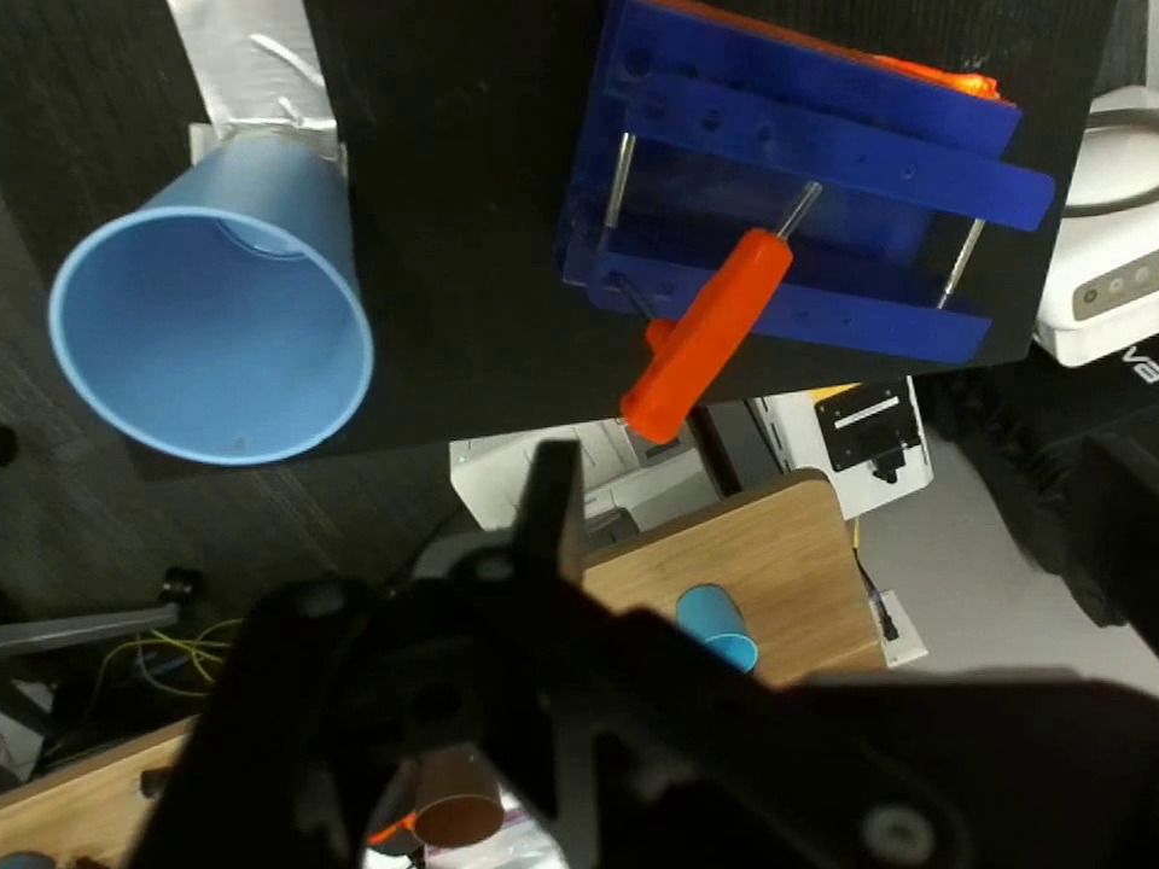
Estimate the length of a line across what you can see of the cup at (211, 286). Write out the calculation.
Real size: about 9.0 cm
Edges: (152, 198), (317, 443)
Size in the image = sqrt((317 - 152)^2 + (443 - 198)^2) = 295 px
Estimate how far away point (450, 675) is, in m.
0.113
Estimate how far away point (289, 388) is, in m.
0.326
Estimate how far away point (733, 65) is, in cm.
34.8
